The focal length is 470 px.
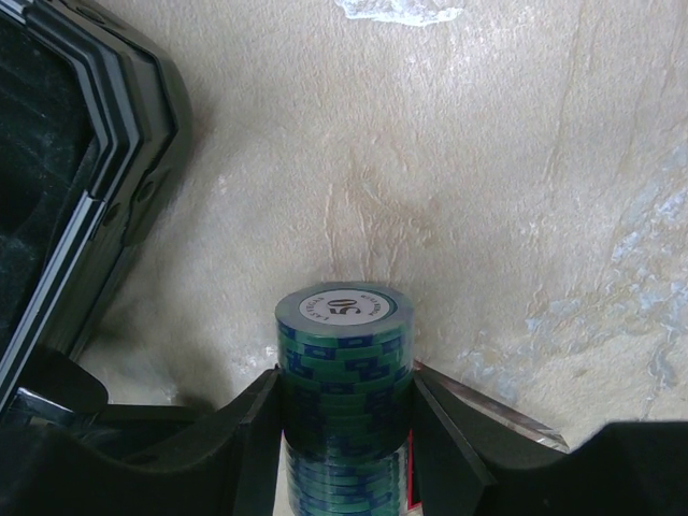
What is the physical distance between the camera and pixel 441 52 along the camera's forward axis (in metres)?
0.133

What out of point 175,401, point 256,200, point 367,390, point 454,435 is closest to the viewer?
point 454,435

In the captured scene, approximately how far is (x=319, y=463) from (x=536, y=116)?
0.117 meters

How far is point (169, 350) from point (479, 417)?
0.113 meters

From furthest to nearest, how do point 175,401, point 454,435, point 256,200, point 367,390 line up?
point 175,401 > point 256,200 > point 367,390 > point 454,435

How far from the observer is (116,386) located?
0.554 ft

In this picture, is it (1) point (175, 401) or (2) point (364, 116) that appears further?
(1) point (175, 401)

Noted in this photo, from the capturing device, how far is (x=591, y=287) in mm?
153

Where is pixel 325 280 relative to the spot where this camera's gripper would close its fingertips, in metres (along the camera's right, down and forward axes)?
(-0.007, -0.031, 0.009)

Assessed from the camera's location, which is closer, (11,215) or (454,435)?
(454,435)

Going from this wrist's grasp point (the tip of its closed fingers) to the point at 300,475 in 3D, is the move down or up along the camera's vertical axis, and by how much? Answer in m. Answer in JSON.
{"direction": "down", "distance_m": 0.024}

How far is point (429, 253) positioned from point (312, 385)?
5.8 cm

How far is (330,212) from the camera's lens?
0.484ft

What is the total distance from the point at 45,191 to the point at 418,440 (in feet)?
0.348

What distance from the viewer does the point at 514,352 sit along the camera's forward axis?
16.1 centimetres

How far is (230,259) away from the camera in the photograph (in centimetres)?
15.3

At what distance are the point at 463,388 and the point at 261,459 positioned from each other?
0.099 metres

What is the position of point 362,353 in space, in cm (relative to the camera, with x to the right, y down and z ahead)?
(0.5, 2.4, 11.7)

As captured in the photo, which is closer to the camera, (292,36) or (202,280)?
(292,36)

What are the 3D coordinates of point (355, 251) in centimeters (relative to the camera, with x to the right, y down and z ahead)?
(0.4, -0.2, 15.1)

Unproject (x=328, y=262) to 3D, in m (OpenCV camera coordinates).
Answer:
(-0.005, 0.002, 0.153)

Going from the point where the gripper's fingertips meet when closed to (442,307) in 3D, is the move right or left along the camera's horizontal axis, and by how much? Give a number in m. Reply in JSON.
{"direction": "right", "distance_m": 0.032}

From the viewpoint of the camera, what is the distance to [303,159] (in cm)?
14.3

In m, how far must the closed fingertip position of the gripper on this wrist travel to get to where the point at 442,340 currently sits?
0.037

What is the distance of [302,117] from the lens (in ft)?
0.456

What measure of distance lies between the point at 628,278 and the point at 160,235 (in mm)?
154

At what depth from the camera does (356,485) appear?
0.411 feet
